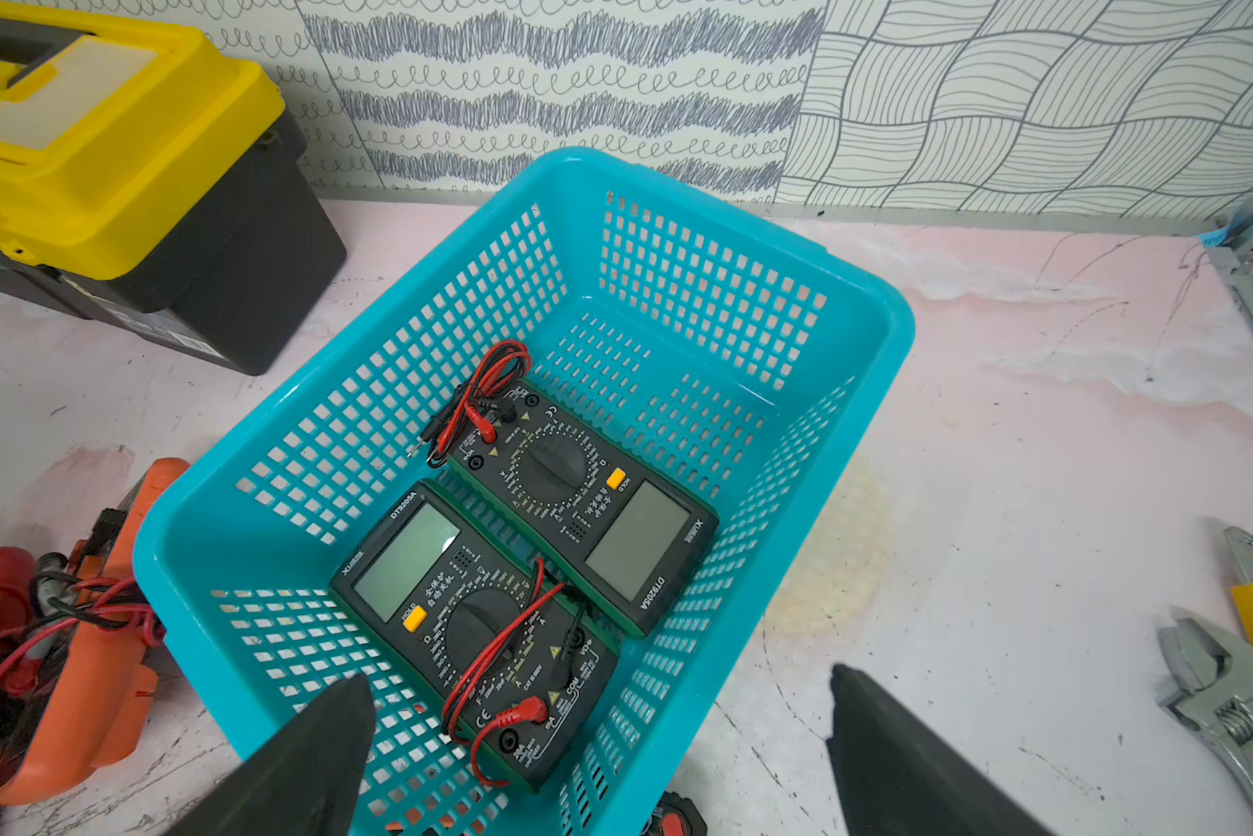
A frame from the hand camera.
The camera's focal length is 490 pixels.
The estimated depth of the basket from the camera is 36.5 cm.
A grasp on the small black multimeter at pixel [600, 509] requires a jaw opening of about 7.8 cm.
At full length, the small black multimeter at pixel [600, 509] measures close to 15.8 cm.
The small black multimeter at pixel [600, 509] lies at roughly 30.3 cm from the camera.
